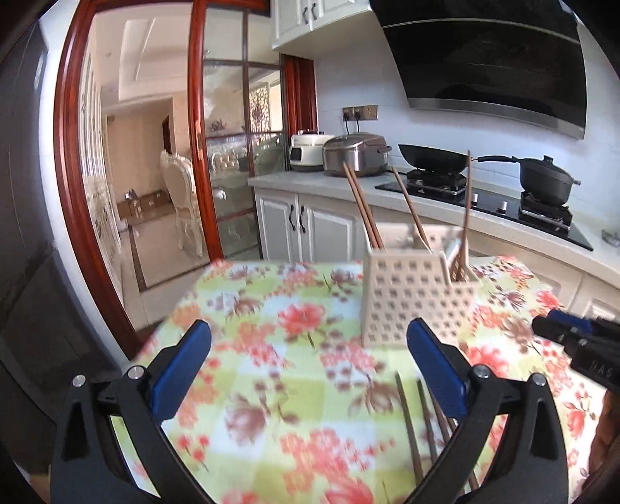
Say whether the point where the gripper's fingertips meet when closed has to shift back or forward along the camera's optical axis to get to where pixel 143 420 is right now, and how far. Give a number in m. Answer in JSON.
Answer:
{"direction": "back", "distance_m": 0.089}

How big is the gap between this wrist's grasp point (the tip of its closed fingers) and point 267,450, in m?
0.173

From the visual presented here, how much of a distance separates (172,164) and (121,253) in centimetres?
161.9

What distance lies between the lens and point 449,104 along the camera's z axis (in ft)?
2.600

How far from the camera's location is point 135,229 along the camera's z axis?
3409 mm

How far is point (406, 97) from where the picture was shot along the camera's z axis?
2.974 ft

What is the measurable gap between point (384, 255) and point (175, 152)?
5024 millimetres

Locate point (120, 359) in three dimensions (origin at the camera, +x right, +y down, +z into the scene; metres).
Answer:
(-1.090, 0.607, 0.960)

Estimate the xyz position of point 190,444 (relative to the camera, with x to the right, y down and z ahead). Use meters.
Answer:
(-0.128, 0.204, 0.174)

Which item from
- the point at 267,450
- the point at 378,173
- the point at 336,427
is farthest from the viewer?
the point at 378,173

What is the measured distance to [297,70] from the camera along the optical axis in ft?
4.329

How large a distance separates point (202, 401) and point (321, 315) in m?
0.222

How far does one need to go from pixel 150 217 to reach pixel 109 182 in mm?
1221

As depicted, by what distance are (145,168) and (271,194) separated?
506.7 centimetres

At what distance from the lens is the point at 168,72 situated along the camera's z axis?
9.329ft

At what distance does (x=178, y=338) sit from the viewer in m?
0.326

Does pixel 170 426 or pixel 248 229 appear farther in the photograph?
pixel 248 229

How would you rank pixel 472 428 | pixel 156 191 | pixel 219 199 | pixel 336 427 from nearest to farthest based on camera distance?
pixel 472 428 → pixel 336 427 → pixel 219 199 → pixel 156 191

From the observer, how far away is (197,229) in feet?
7.302

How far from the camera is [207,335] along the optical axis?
0.336 feet

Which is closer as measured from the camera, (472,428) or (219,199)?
(472,428)

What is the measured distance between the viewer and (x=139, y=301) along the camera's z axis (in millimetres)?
1591

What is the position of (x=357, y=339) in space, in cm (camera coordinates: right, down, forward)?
(6.8, 11.9, 32.0)

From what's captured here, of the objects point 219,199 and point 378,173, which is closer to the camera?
point 378,173

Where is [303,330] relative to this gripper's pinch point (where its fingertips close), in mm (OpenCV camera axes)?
(-9, 77, 213)

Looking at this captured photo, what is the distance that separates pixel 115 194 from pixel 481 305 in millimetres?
5910

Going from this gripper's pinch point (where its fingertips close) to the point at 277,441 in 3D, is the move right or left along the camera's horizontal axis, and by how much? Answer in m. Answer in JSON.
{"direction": "left", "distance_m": 0.032}
